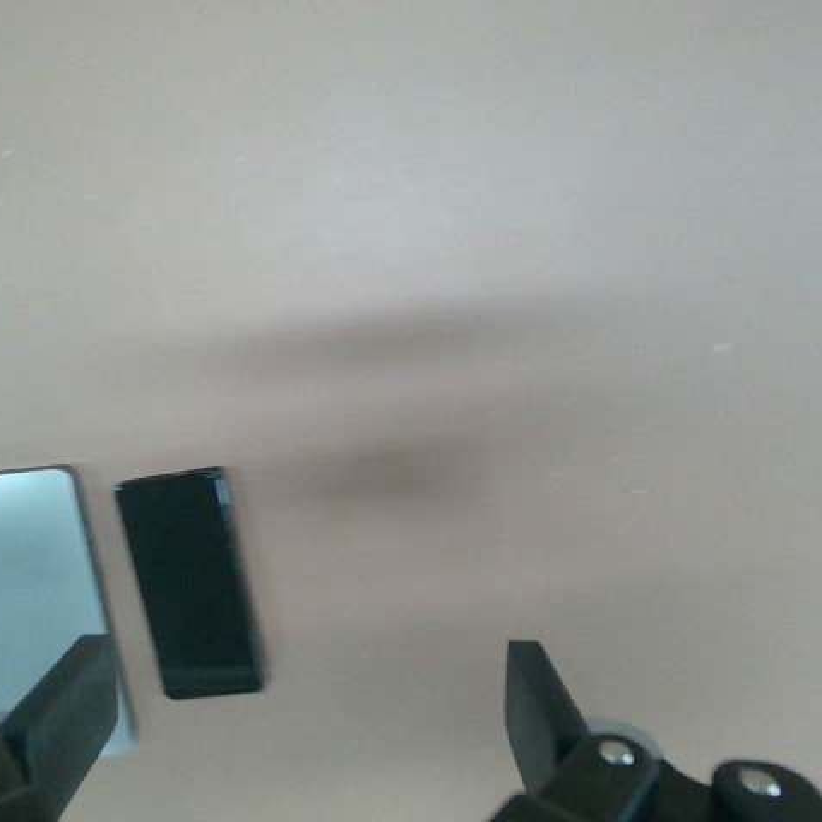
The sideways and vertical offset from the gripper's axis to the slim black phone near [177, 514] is 10.6 cm left and 3.6 cm down.
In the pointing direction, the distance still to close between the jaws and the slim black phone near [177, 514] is 26.3 cm.
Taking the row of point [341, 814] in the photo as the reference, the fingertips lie above it.
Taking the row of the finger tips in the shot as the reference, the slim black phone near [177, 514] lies above it.
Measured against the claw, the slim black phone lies left.
